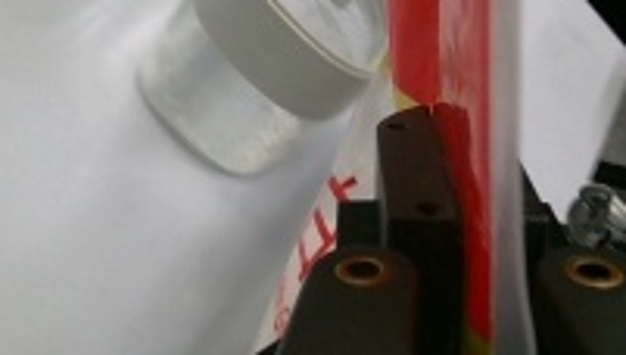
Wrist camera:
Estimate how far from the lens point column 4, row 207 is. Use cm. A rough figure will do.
25 centimeters
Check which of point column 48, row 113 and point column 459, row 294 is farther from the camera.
point column 48, row 113
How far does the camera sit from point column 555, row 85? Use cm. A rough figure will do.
43 centimeters
